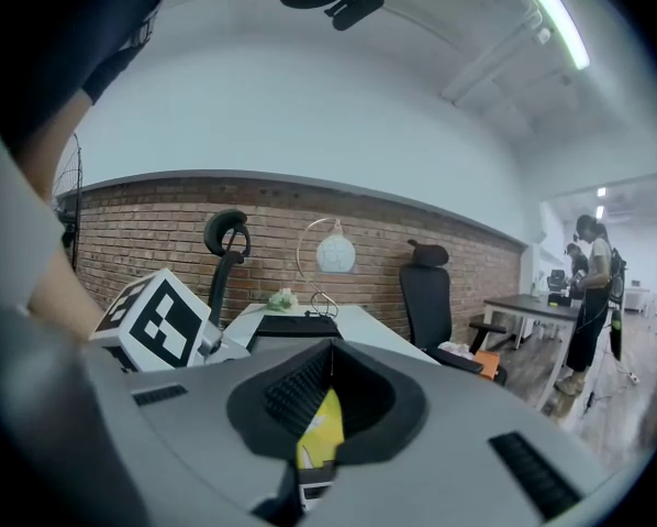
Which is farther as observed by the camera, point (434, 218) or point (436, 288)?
point (434, 218)

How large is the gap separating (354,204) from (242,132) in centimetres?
78.0

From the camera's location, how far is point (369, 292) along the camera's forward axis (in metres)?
1.024

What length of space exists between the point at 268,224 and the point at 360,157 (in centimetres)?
66.1

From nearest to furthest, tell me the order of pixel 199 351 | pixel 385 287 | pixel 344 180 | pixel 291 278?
pixel 199 351 → pixel 344 180 → pixel 291 278 → pixel 385 287

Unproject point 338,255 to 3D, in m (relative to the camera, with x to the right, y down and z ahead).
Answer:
(0.034, -0.025, 0.531)

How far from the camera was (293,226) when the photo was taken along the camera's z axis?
36.14 inches

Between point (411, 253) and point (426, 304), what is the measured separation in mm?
370

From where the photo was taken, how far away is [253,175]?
77.6 centimetres

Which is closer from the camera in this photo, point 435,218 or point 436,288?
point 436,288

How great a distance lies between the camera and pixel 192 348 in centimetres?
11.2

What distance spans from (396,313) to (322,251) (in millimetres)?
819

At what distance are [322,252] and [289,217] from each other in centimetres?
48.1

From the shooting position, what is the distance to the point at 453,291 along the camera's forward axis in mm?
1190

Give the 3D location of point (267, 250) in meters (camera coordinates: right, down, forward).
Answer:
(-0.340, -0.072, 0.894)

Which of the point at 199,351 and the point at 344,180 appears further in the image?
the point at 344,180

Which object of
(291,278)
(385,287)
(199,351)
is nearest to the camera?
(199,351)

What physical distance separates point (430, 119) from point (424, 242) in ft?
3.530

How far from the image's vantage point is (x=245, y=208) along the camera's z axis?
86.1cm

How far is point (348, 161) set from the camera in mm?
841

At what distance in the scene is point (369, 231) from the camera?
1008mm

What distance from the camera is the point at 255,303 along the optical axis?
34.84 inches

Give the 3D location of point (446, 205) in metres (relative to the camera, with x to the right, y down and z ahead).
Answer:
(0.851, -0.418, 0.999)
